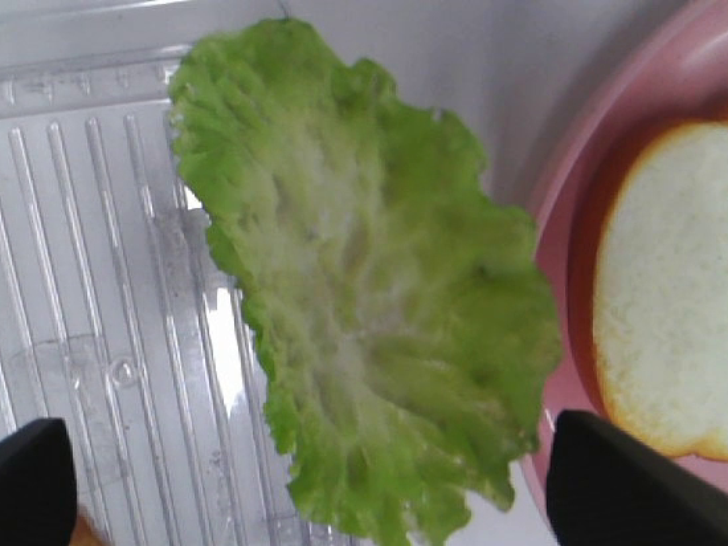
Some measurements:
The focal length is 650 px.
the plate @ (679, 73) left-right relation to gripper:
Right
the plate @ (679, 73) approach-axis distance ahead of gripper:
81 millimeters
